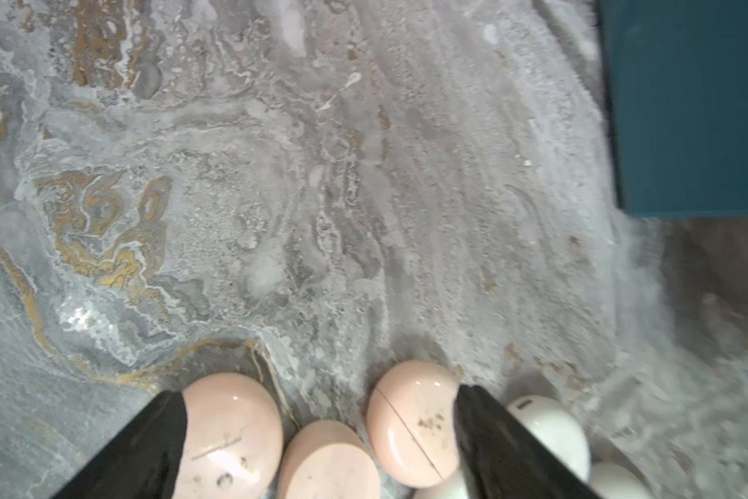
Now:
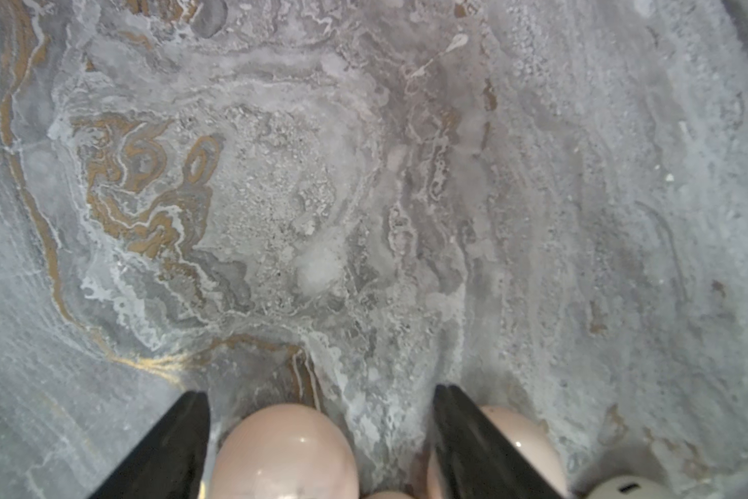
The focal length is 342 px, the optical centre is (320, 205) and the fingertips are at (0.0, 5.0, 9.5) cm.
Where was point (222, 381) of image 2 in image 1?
[193, 381]
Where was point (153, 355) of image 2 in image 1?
[131, 370]
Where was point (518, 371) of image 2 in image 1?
[434, 330]
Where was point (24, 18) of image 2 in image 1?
out of view
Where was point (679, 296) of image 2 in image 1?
[547, 252]
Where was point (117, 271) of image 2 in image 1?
[91, 304]
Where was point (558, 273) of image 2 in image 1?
[454, 248]
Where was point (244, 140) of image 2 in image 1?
[188, 178]
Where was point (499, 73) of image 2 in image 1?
[388, 99]
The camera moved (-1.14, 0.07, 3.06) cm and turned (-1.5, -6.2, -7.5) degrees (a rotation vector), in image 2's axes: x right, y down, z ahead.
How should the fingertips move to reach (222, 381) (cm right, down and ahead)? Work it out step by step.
Match in image 1: (193, 381)
Lens distortion: small
With the camera's turn undone = (193, 381) rotated by (1.5, 6.2, 7.5) degrees = (215, 349)
Parallax in y = 349 - 381 = -32 px
Pixels from centre = 349 - 205 = 144 px
Depth = (focal length · move down - pixels from centre · move ahead) / parallax = (342 · 0.07 - 144 · 3.06) / (-32) = (23.94 - 440.64) / (-32) = -416.7 / (-32) = 13.0 cm
Right of the camera ≈ -3.7 cm
Down from the camera ≈ 6.2 cm
Offset = (right, down, depth) - fingertips = (-3.7, 6.2, 13.0) - (0.0, 5.0, 9.5) = (-3.7, 1.2, 3.5) cm
Would closing now pinch that exact spot? no
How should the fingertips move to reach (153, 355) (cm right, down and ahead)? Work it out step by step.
Match in image 1: (131, 370)
Lens distortion: small, but non-square pixels can throw off triangulation
Depth by eye ≈ 11.8 cm
Right of the camera ≈ -5.8 cm
Down from the camera ≈ 4.8 cm
Offset = (right, down, depth) - fingertips = (-5.8, 4.8, 11.8) - (0.0, 5.0, 9.5) = (-5.8, -0.2, 2.3) cm
Would closing now pinch that exact spot? no
